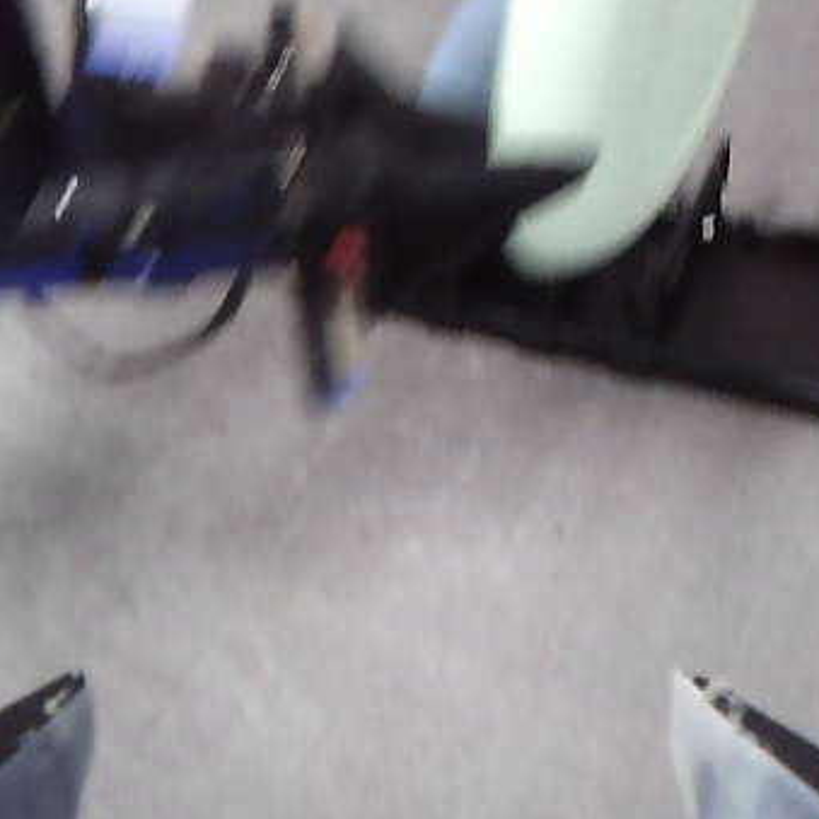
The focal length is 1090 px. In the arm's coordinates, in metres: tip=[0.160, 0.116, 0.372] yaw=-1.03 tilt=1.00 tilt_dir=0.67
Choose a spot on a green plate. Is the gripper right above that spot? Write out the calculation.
Green plate: pixel (629, 64)
Spot straight below the gripper: below the image
Error right in the image ≈ 0.056 m
Error up in the image ≈ 0.276 m
Image right, in the arm's axes = (cos(yaw), sin(yaw)) = (cos(-1.03), sin(-1.03)) = (0.515, -0.857)
Image up, in the arm's axes = (-sin(yaw), cos(yaw)) = (0.857, 0.515)
Move = error right · image right + error up · image up = 0.056 · (0.515, -0.857) + 0.276 · (0.857, 0.515) = (0.265, 0.094) m
Target = tip + move = (0.160, 0.116) + (0.265, 0.094) = (0.425, 0.210) m
Length of the move = √(0.265² + 0.094²) = 0.281 m
Lined up (within 0.02 m)? 0.281 ≥ 0.02, so no
